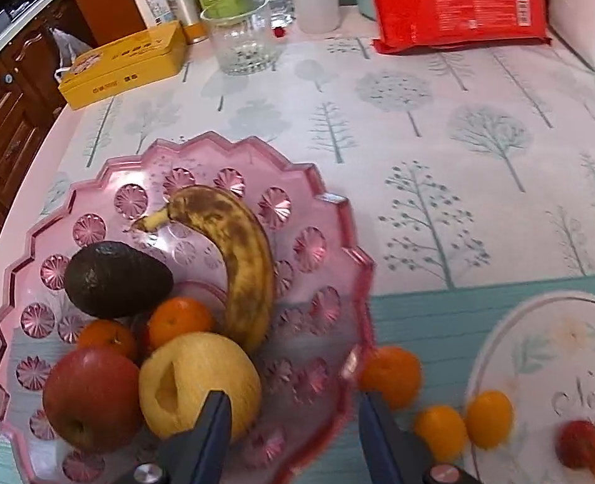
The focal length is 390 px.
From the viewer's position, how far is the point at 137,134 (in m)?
0.414

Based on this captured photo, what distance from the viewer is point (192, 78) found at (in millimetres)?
464

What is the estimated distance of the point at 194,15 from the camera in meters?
0.493

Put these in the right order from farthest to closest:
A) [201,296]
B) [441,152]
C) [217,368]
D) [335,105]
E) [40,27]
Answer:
[40,27], [335,105], [441,152], [201,296], [217,368]

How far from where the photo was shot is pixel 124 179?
0.289 m

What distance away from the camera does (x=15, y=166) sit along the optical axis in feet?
3.704

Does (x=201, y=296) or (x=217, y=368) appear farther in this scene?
(x=201, y=296)

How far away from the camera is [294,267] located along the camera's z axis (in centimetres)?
25.1

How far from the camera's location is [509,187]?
12.13 inches

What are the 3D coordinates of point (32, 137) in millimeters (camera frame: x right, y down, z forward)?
(-1046, -462, 1230)

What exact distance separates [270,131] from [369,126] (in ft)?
0.320

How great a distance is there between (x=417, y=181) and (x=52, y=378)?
0.313m

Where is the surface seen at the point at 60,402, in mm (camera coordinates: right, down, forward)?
(-136, 86, 173)

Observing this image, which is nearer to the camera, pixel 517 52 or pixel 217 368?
pixel 217 368

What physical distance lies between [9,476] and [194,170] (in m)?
0.315

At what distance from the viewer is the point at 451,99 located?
1.249 feet

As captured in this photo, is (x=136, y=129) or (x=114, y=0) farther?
(x=114, y=0)

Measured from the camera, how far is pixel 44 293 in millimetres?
256

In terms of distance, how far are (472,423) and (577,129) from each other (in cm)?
36.5

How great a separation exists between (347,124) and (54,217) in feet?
0.931

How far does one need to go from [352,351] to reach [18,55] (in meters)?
1.683

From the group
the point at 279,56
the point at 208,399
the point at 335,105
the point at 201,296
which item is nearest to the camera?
the point at 208,399

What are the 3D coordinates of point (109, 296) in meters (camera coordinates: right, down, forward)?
(-0.131, 0.034, 0.240)
